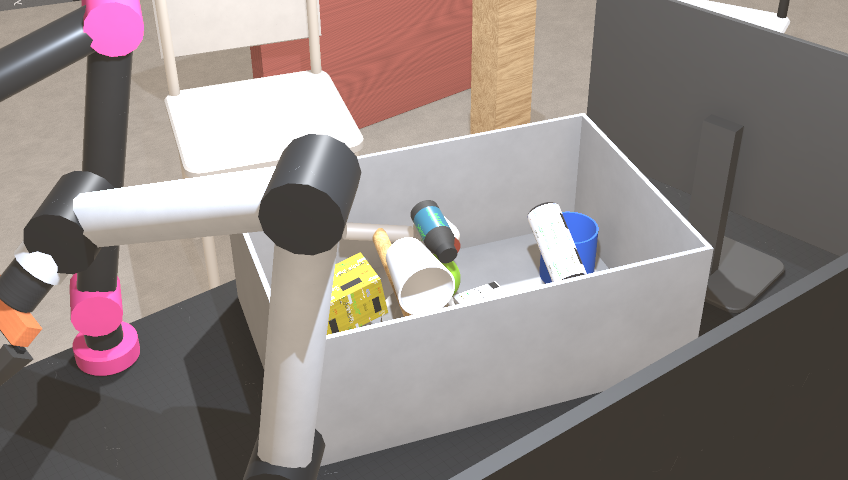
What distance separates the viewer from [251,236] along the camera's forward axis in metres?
1.771

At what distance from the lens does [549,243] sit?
5.692ft

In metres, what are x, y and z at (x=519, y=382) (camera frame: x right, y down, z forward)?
(0.133, 0.198, 1.580)

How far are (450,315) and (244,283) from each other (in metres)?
0.390

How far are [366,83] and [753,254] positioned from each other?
196.4 cm

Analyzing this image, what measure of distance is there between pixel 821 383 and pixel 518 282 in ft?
1.679

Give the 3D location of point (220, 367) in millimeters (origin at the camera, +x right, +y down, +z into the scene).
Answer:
(-304, 190, 1700)

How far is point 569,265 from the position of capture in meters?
1.714

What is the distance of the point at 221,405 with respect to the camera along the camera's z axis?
5.364 feet

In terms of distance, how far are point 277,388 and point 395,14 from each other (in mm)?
2492

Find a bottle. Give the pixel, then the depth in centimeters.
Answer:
(434, 230), 168.5 centimeters

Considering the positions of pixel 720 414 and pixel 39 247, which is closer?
pixel 39 247

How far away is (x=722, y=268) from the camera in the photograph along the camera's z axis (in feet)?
6.135

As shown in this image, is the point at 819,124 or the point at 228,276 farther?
the point at 228,276

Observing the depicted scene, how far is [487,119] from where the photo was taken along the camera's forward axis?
11.320 feet

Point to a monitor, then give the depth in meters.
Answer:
(727,128), 1.705 meters

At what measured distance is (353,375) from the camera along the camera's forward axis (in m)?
1.465

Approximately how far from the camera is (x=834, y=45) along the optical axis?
164.90 inches

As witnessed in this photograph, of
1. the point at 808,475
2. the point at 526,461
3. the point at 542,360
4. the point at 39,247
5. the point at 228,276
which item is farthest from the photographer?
the point at 228,276
